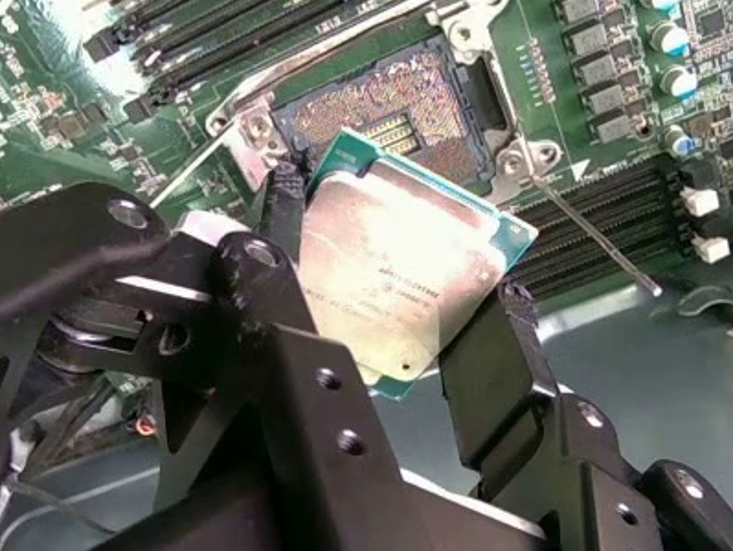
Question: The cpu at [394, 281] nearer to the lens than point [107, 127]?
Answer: Yes.

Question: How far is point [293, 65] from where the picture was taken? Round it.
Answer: Approx. 23 cm.

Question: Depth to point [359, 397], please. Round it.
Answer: Approx. 9 cm.

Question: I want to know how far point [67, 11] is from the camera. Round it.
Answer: Approx. 22 cm.

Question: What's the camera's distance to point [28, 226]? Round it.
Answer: Approx. 9 cm.

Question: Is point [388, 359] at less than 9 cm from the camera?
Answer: No.

